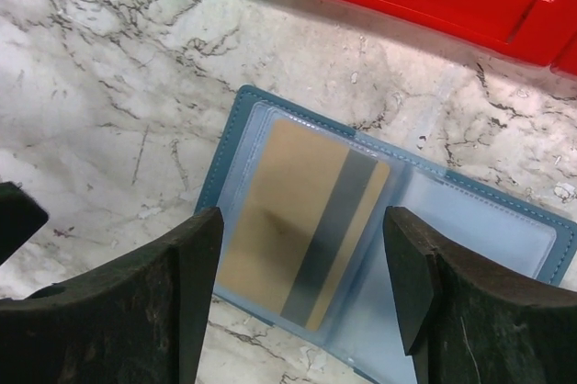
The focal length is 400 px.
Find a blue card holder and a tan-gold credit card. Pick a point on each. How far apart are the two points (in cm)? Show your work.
Blue card holder: at (509, 230), depth ≈ 16.4 cm
Tan-gold credit card: at (317, 181), depth ≈ 17.4 cm
Offset in the image plane ≈ 8.2 cm
Depth offset = 17.4 - 16.4 = 1.0 cm
Straight-line distance = √(offset in the image plane² + depth offset²) = √(8.2² + 1.0²) = 8.3 cm
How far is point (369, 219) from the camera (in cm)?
17.2
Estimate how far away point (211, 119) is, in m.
0.19
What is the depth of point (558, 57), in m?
0.13
